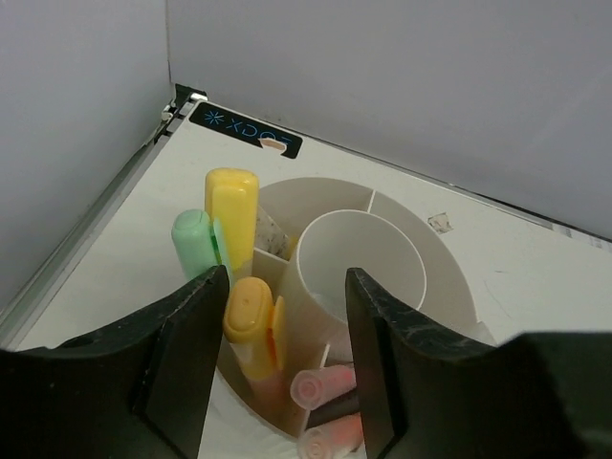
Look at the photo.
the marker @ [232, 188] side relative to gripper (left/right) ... Left.
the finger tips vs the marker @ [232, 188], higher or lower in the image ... Lower.
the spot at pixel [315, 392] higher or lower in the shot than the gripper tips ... Lower.
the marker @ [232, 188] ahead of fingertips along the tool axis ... 15 mm.
